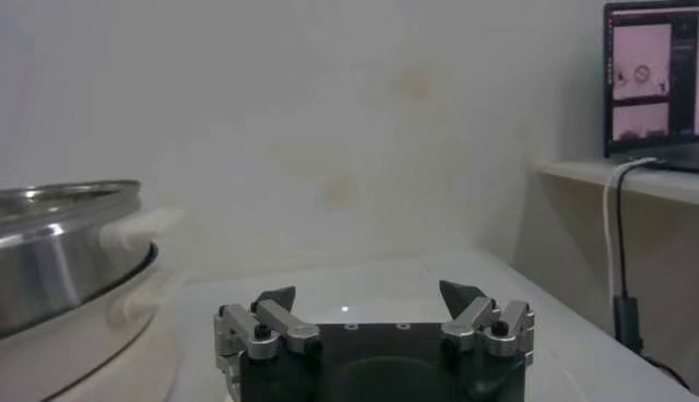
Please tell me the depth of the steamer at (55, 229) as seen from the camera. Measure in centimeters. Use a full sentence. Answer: From the lens, the steamer at (55, 229) is about 25.7 centimeters away.
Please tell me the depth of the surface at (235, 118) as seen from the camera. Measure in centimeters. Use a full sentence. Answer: From the lens, the surface at (235, 118) is about 62.1 centimeters away.
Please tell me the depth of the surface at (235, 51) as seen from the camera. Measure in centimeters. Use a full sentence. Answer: From the lens, the surface at (235, 51) is about 59.9 centimeters away.
